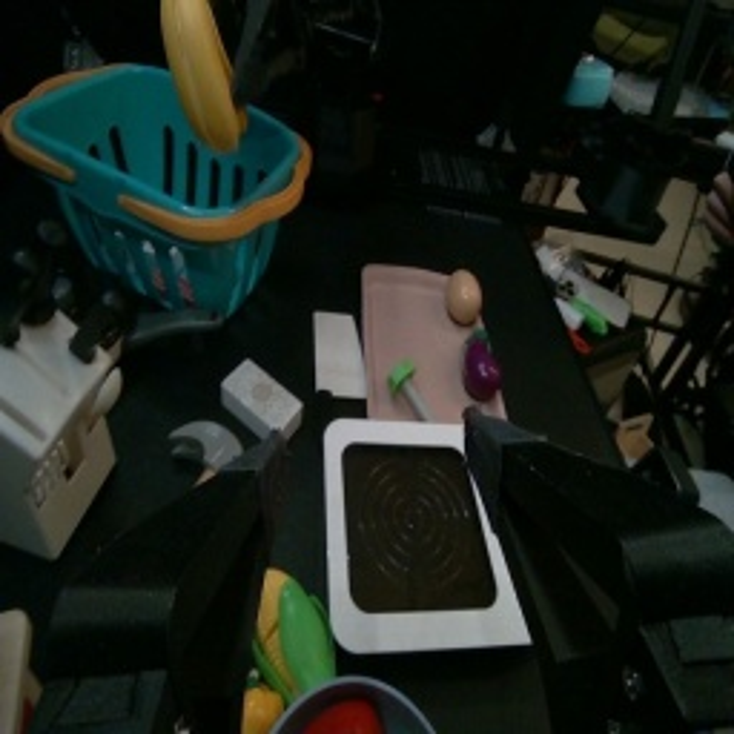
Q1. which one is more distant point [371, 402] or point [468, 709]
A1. Point [371, 402].

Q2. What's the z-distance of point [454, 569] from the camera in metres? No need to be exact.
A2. 0.34 m.

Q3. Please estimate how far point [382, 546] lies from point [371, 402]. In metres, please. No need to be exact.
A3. 0.13 m.

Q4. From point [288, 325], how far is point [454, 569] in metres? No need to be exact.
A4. 0.26 m.

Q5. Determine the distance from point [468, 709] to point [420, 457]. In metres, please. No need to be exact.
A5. 0.15 m.

